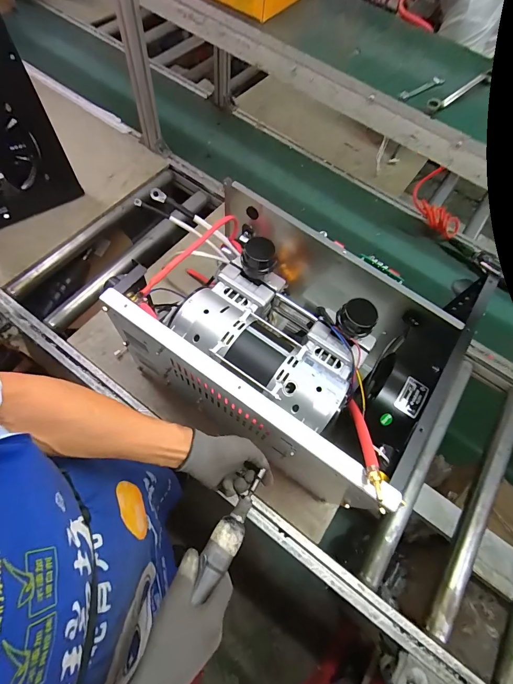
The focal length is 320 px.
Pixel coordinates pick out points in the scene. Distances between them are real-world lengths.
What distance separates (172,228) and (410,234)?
74.4cm

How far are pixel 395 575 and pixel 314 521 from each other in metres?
0.706

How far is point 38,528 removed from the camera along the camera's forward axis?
0.820 ft

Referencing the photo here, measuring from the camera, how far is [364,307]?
1.624 feet

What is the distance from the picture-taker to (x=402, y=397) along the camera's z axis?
513 millimetres

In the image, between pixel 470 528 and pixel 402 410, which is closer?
pixel 402 410

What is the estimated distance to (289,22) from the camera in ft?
2.419

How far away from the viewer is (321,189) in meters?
1.119

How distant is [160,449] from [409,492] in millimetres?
571

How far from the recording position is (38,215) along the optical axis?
0.862 metres

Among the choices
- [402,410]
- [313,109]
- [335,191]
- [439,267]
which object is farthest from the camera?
[313,109]

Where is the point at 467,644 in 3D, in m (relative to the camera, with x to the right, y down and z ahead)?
(0.652, 0.935, 1.001)

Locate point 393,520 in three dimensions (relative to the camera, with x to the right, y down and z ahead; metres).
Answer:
(0.286, 0.372, 0.675)

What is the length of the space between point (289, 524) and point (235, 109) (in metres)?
1.353

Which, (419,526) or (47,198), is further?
(419,526)

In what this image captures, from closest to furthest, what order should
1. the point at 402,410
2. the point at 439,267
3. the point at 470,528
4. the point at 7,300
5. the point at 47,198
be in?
the point at 402,410, the point at 470,528, the point at 7,300, the point at 47,198, the point at 439,267

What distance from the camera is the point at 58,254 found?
872mm

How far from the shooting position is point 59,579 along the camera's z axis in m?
0.253

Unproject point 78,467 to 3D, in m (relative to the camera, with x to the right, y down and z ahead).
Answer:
(-0.226, 0.160, 0.412)

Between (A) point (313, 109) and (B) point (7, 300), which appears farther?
(A) point (313, 109)

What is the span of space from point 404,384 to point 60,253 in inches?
35.45

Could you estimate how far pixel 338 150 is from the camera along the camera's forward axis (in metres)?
1.215

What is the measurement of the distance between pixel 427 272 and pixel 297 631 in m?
1.310
